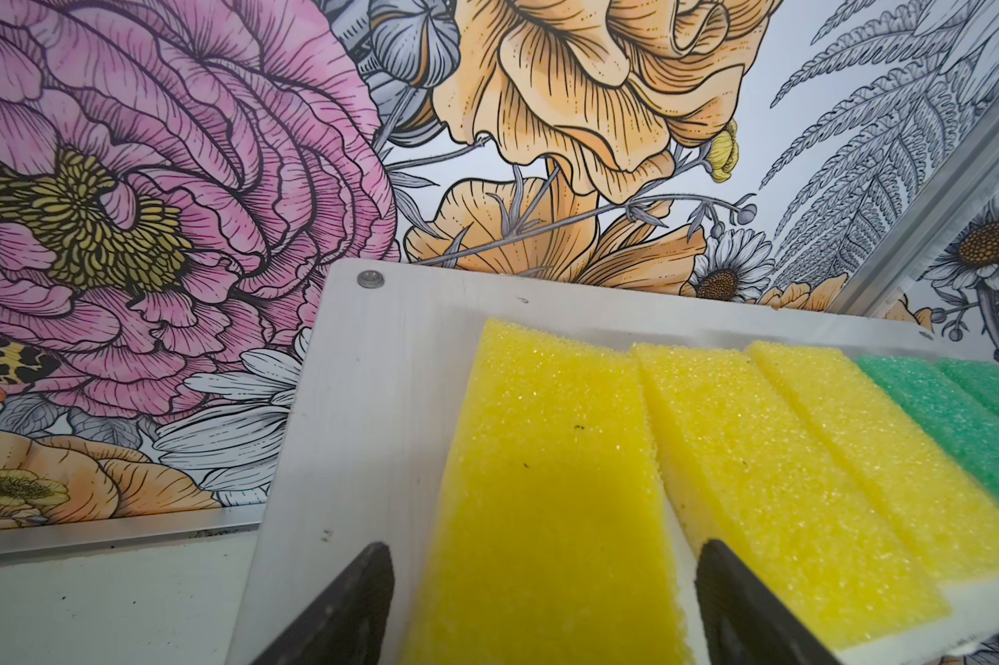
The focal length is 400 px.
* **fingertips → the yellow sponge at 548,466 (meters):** 0.03
